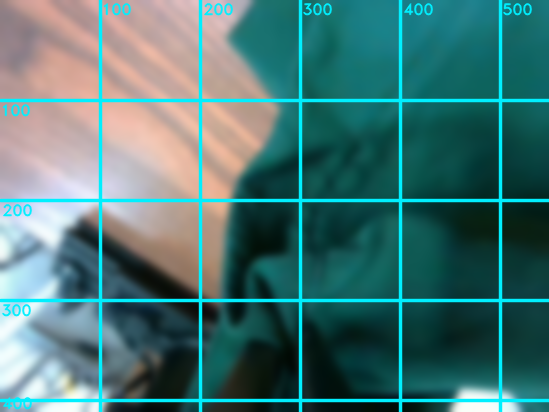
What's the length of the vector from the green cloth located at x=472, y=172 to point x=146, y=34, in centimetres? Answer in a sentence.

They're about 19.3 centimeters apart.

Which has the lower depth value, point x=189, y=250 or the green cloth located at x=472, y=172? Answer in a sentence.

That would be the green cloth located at x=472, y=172.

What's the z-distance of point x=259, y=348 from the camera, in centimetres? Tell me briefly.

7.6 centimeters or so.

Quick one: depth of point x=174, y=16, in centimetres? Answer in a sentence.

It's roughly 20.1 centimeters from the lens.

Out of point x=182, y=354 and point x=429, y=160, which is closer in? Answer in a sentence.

Point x=429, y=160 is nearer.

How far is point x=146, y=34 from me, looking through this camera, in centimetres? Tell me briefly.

Estimated at 21.0 centimeters.

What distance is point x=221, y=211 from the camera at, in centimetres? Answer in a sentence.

It's 26.0 centimeters away.

